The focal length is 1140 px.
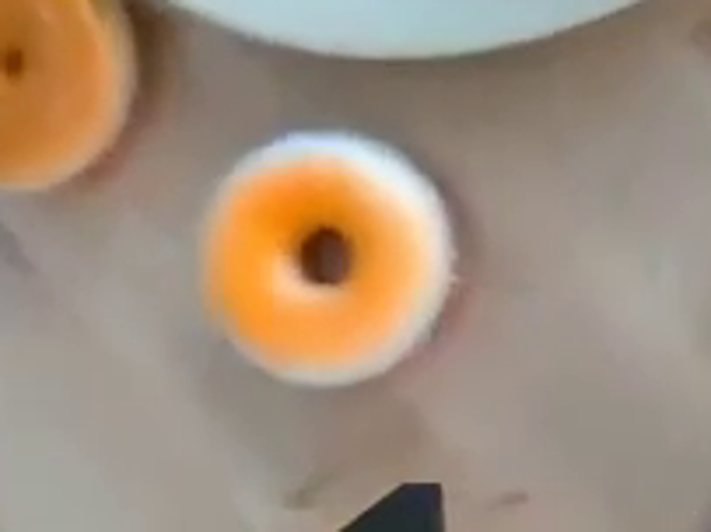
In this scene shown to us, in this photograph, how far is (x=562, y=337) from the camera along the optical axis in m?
0.22

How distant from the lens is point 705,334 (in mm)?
206

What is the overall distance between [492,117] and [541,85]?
0.037 ft

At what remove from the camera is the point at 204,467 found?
24.4 centimetres

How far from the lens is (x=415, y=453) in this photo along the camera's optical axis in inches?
8.93

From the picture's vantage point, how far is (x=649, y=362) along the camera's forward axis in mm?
210

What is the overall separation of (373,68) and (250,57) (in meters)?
0.03

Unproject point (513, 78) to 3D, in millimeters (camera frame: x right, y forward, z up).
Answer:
(31, 225, 36)

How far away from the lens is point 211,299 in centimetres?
22.5

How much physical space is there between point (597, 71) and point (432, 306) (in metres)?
0.06

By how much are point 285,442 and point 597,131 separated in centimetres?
8.9

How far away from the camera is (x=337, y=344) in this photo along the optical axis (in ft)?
0.71

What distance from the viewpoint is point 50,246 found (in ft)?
0.86

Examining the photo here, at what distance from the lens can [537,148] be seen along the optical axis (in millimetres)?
222

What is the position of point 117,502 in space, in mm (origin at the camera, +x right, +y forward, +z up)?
(-49, 251, -51)

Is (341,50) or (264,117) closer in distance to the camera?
(341,50)

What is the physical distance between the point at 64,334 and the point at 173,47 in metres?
0.07

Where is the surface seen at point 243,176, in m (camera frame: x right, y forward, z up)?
(-0.020, 0.224, 0.016)

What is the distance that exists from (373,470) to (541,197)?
0.06 m
